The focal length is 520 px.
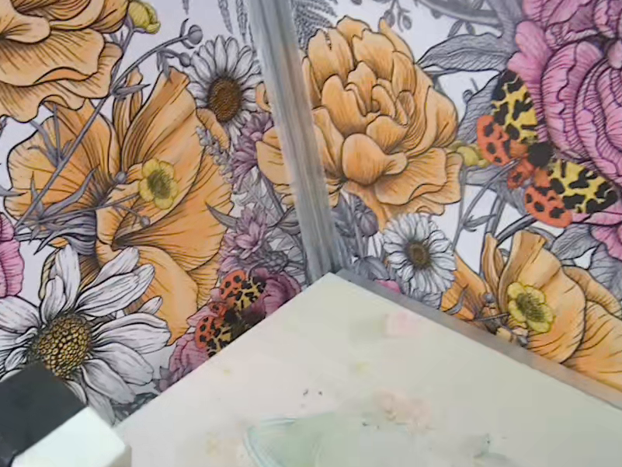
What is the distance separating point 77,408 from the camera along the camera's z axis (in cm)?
14.9

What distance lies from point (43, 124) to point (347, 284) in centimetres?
49.2

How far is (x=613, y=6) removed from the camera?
1.634 ft

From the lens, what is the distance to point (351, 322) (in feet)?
2.567

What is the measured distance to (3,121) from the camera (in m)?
0.584

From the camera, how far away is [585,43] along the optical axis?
20.60 inches

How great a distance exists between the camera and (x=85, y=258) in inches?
26.43

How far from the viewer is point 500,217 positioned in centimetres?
66.0

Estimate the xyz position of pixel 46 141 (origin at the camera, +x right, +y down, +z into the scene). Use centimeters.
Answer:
(-31.8, -10.2, 61.8)

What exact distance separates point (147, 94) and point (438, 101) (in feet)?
1.157

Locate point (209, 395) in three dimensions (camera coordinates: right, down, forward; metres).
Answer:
(-0.147, 0.217, 0.710)

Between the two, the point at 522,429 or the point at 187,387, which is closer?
the point at 522,429

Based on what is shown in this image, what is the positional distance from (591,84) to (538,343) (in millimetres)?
293

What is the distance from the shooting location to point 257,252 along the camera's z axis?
0.856 metres

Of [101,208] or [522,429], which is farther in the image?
[101,208]

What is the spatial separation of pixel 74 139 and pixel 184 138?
5.94 inches

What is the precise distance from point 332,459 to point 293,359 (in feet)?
0.594

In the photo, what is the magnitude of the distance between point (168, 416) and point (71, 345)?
167mm

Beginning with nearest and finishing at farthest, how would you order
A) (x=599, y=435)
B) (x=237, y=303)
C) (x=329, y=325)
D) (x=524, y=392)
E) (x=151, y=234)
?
(x=599, y=435) → (x=524, y=392) → (x=151, y=234) → (x=329, y=325) → (x=237, y=303)

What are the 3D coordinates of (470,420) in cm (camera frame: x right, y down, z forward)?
(18.0, 20.1, 59.8)

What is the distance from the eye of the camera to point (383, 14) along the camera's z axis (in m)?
0.667

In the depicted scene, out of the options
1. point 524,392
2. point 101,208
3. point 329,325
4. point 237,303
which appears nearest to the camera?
point 524,392

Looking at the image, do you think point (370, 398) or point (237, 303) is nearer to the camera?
point (370, 398)
